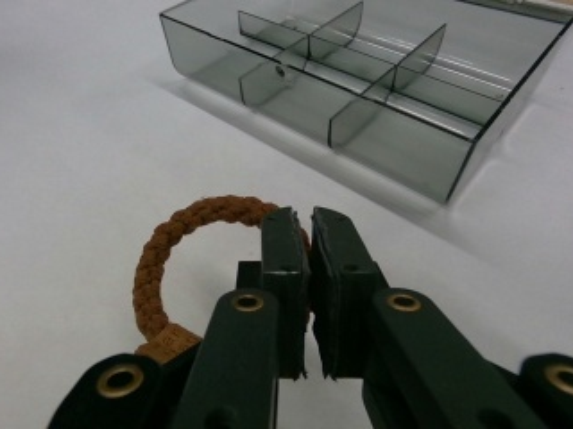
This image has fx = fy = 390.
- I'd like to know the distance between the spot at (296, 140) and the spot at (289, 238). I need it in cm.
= 13.2
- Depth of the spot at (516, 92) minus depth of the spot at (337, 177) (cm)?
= -3.4
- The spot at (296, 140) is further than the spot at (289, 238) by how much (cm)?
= 12.4
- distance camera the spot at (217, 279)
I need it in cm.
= 15.5
